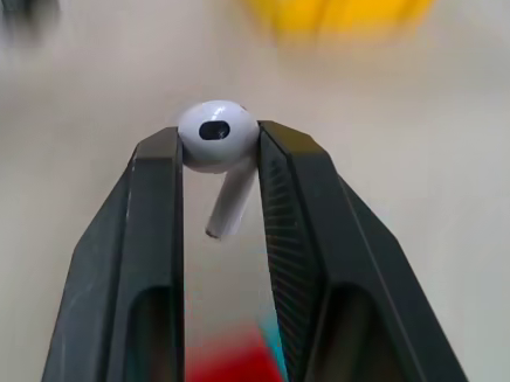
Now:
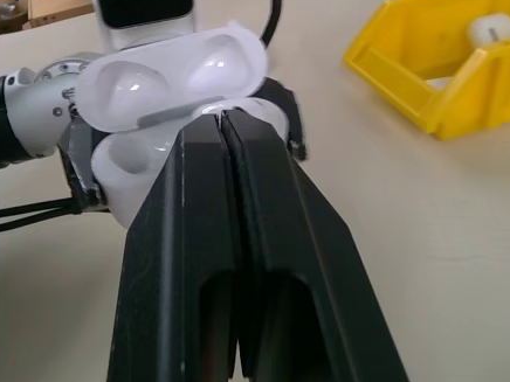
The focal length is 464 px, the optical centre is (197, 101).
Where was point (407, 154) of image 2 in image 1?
[246, 47]
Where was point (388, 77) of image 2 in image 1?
out of view
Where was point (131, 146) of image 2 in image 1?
moved
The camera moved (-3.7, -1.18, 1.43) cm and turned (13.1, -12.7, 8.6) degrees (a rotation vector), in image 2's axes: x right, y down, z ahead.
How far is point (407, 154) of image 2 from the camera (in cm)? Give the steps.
In image 1: (246, 47)
Lens distortion: small
Without the rotation = (246, 47) rotated by (-13.1, 12.7, -8.6) degrees = (353, 138)
Parallax in x = 353 − 407 = -54 px
Pixels from centre = 353 − 197 = 156 px
Depth = (focal length × move right − pixels from centre × move ahead) ÷ parallax = (464 × (-3.7) − 156 × 1.43) ÷ (-54) = (-1716.8 − 223.08) ÷ (-54) = -1939.88 ÷ (-54) = 35.9 cm
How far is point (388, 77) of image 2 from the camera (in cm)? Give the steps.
In image 1: out of view, so can't triangulate
Depth ≈ 38.1 cm
